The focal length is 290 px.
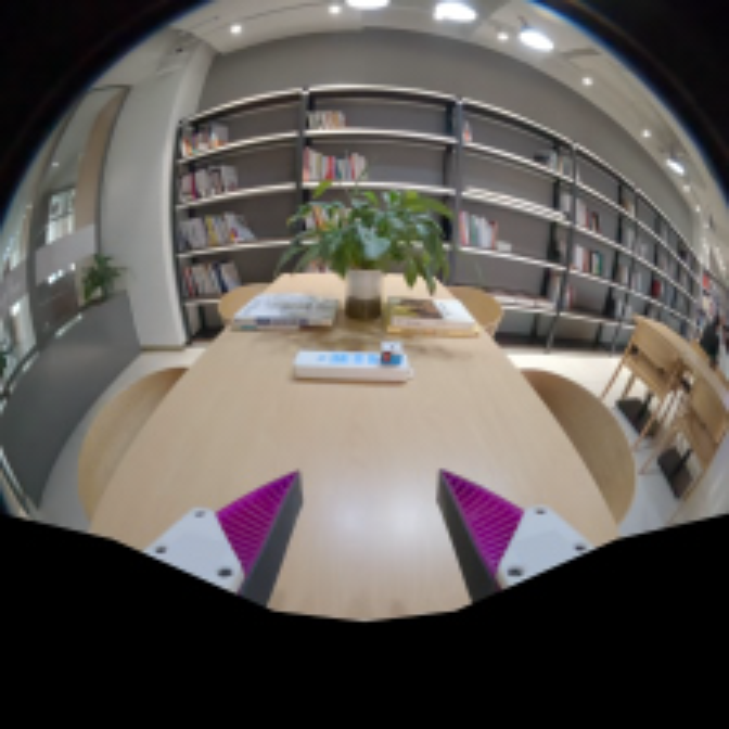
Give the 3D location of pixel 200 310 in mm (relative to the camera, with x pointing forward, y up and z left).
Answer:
(2370, 506, 1581)

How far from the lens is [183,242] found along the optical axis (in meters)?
1.86

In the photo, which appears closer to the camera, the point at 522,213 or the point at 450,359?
the point at 450,359

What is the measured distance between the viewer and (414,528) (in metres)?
0.26

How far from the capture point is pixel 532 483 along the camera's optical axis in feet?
0.97

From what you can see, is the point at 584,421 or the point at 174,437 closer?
the point at 174,437

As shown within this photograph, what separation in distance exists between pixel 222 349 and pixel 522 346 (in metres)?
2.41

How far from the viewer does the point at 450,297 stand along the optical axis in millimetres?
955

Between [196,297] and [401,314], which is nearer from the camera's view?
[401,314]

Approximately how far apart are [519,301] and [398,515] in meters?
2.23

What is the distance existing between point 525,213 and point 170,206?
296.9 centimetres

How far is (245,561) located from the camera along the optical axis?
2.77 inches

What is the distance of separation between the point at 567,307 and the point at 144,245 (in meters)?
3.85

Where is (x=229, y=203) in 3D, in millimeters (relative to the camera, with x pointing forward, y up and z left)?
(1882, 1326, 1123)

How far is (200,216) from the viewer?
1904 mm

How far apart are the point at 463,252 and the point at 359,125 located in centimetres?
137.5

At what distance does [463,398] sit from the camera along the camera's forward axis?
0.46 metres

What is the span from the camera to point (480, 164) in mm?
1736

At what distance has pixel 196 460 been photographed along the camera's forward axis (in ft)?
1.04

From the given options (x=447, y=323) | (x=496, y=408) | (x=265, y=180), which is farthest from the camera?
(x=265, y=180)

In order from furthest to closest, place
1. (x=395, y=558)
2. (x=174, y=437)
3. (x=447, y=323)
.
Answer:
1. (x=447, y=323)
2. (x=174, y=437)
3. (x=395, y=558)

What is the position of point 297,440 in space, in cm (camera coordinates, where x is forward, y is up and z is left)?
(36.9, -10.5, 9.1)

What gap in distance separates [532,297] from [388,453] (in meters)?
2.41
